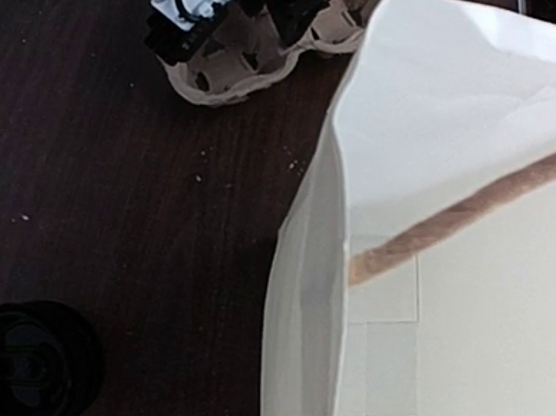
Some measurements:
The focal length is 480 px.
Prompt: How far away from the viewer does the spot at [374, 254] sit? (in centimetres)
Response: 22.1 cm

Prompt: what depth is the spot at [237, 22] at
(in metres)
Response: 0.420 m

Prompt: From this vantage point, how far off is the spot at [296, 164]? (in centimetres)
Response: 38.9 cm

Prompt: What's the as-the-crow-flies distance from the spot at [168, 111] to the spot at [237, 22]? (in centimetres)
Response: 10.6 cm

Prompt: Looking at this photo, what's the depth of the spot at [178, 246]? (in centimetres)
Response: 36.9 cm

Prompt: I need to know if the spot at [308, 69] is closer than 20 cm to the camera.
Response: no

